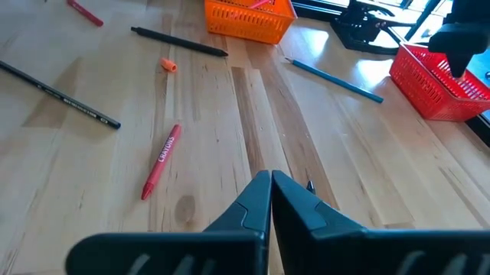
Operator: In the gripper's own coordinates, how far up or down is the orange eraser @ (x=167, y=64) from its approach axis?
Robot: 32 millimeters up.
Operator: How far left or right, up or down, and forward or back must the fingertips move to reach the dark pencil @ (x=50, y=91)?
Robot: 216 millimeters to the left / 12 millimeters up / 157 millimeters forward.
Operator: How far is the blue stick from the end effector fingertips?
Robot: Approx. 334 millimeters.
Operator: how far is the red crayon @ (x=158, y=166) off the gripper centerline, left or right?
Robot: 92 millimeters to the left.
Operator: Measure the sideways offset of the orange eraser @ (x=167, y=64) from the jaws.
Robot: 117 millimeters to the left.
Operator: How far does the hand have to reach forward to get level with the red crayon @ (x=158, y=166)?
Robot: Approx. 104 millimeters.
